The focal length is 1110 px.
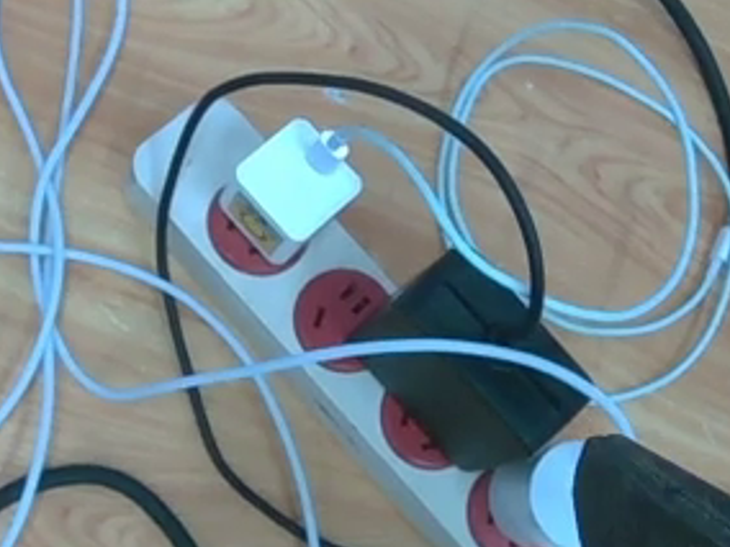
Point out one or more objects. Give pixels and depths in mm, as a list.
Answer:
- white round plug (528, 499): 357 mm
- black adapter (474, 373): 328 mm
- cream-white power strip (206, 209): 387 mm
- white square charger (299, 175): 359 mm

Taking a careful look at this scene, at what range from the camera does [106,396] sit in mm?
371

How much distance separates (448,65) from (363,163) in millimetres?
58

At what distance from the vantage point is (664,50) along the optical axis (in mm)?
490

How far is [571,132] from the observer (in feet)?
1.534

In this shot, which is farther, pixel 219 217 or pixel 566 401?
pixel 219 217

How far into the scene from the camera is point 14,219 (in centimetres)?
39.4

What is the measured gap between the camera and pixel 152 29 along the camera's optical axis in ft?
1.399

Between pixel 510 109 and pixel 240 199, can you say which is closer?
pixel 240 199

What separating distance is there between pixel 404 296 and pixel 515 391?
43 mm

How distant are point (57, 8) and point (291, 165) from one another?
0.129 meters

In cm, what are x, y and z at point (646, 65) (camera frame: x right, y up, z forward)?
(11.7, 8.7, 48.4)

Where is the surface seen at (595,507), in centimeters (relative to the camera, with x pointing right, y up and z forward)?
(2.9, -3.0, 14.3)

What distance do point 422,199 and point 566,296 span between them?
0.227 feet

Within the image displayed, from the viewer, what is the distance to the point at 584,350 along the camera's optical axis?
0.446 m

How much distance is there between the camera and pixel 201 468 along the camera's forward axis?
39.2cm

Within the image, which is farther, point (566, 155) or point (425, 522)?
point (566, 155)

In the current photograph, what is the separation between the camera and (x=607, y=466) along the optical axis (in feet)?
0.457
